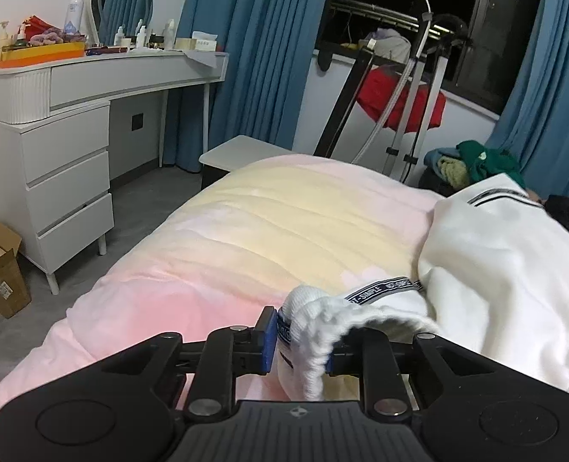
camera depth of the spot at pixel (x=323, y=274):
32.9 cm.
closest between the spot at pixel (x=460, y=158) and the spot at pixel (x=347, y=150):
The spot at pixel (x=460, y=158).
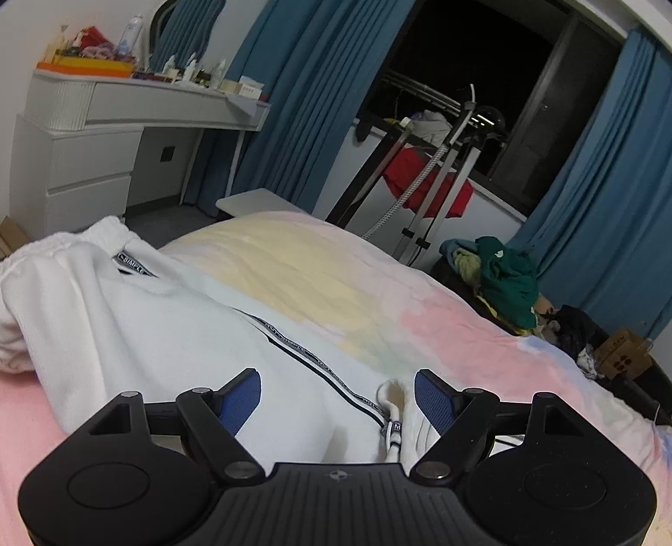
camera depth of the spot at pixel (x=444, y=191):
129.9 cm.
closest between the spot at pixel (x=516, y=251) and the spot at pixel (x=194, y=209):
The spot at pixel (x=516, y=251).
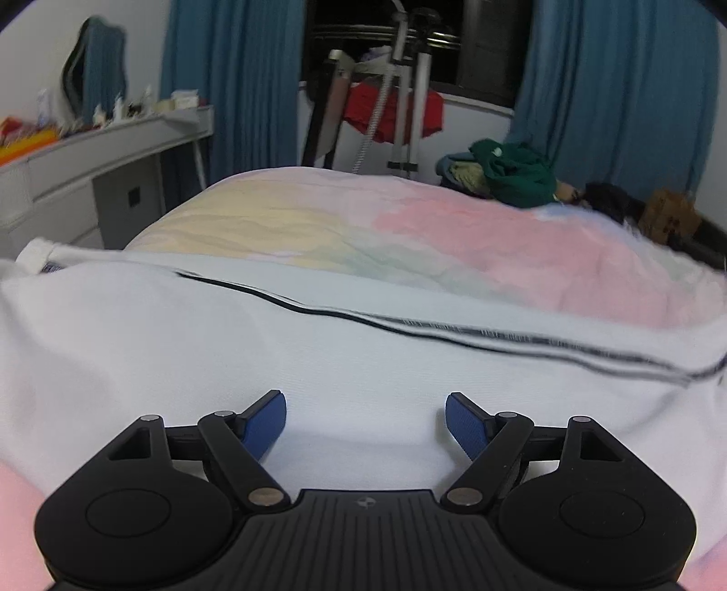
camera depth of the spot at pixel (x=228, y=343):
17.7 cm.
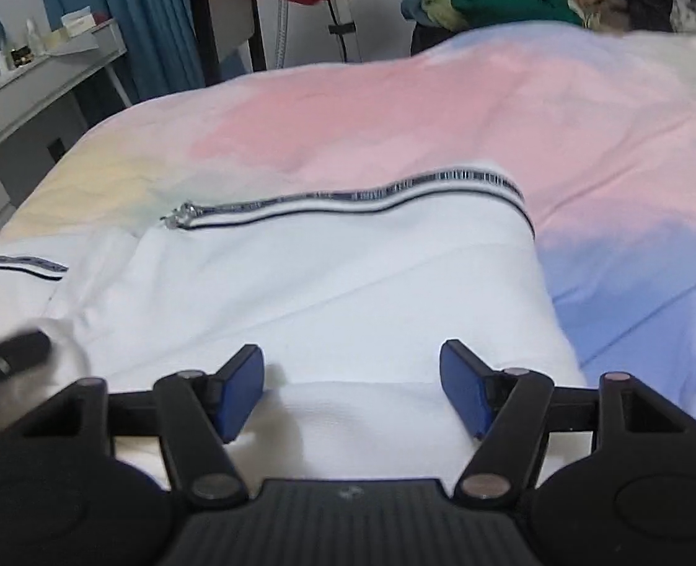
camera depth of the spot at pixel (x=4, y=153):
143.3 cm.
